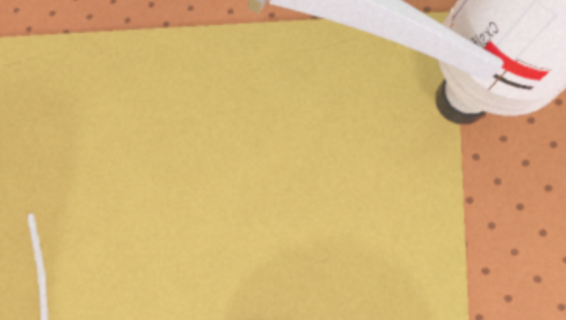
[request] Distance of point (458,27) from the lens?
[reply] The photo places point (458,27) at a depth of 47.0 cm.
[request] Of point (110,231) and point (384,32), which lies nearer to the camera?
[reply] Between point (110,231) and point (384,32), the lens is nearest to point (384,32).
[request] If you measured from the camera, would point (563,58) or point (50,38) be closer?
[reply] Checking point (563,58) against point (50,38), the one with less depth is point (563,58).
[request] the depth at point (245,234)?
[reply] From where the picture was taken, point (245,234) is about 56.2 cm away.
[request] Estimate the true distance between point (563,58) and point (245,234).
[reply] Point (563,58) and point (245,234) are 20.9 cm apart.
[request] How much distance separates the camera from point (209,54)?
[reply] From the lens, point (209,54) is about 61.3 cm away.
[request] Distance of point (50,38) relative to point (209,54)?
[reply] Between point (209,54) and point (50,38), the distance is 11.0 cm.
